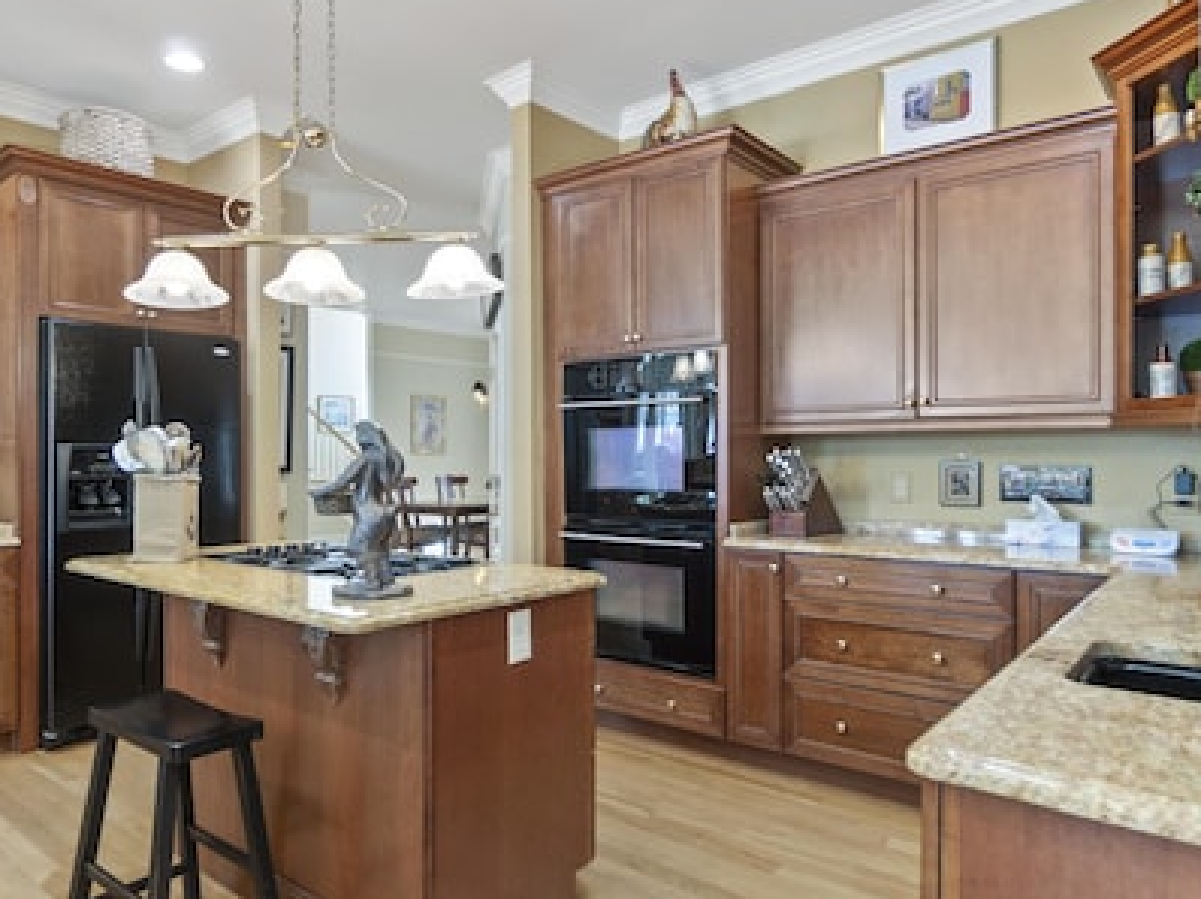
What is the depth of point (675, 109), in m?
3.67
